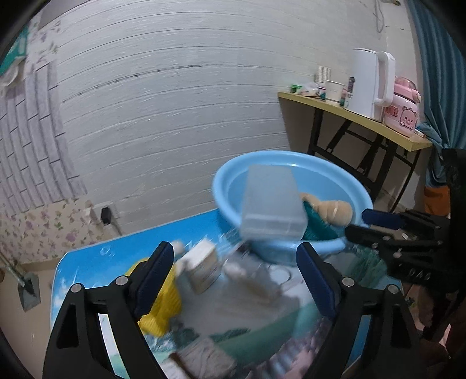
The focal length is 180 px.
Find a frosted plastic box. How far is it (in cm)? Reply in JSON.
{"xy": [274, 213], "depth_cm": 15.7}
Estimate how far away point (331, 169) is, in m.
0.316
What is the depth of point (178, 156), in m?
0.680
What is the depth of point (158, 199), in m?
0.748
